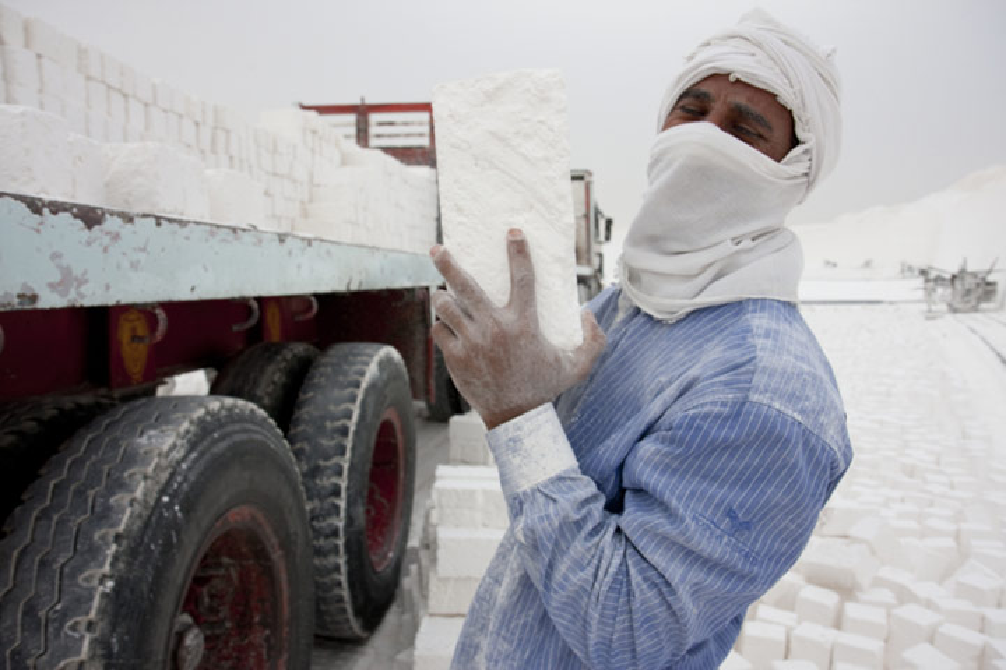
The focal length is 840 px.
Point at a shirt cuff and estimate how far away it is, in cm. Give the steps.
Pixel: (530, 448)
Edge pixels: (500, 476), (560, 423)
Size in the image = √((560 - 500)² + (476 - 423)²) = 80 px
Physical size ≈ 7.4 cm
Depth = focal length × physical size / size in the image = 840 × 7.4 / 80 = 77.7 cm
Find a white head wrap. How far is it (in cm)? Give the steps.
Pixel: (732, 180)
Edge pixels: (671, 320), (794, 32)
Size in the image = √((794 - 671)² + (320 - 32)²) = 313 px
Physical size ≈ 32.5 cm
Depth = focal length × physical size / size in the image = 840 × 32.5 / 313 = 87.2 cm
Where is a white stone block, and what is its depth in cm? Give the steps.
Pixel: (512, 187)
Edge pixels: (484, 78), (559, 346)
Size in the image = √((559 - 484)² + (346 - 78)²) = 278 px
Physical size ≈ 28.3 cm
Depth = focal length × physical size / size in the image = 840 × 28.3 / 278 = 85.5 cm
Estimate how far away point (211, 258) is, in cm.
112.1
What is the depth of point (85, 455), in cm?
104.8
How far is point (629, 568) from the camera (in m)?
0.736
